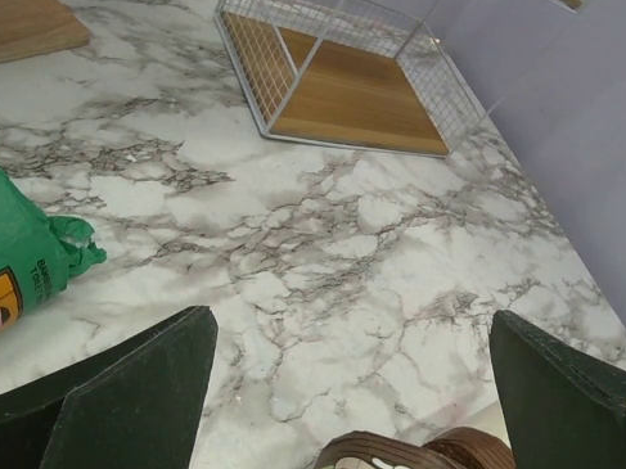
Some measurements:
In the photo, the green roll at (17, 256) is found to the left of the gripper.
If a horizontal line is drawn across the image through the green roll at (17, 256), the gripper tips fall below it.
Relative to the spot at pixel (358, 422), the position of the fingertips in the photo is higher.
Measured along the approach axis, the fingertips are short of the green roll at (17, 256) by 8.4 centimeters.
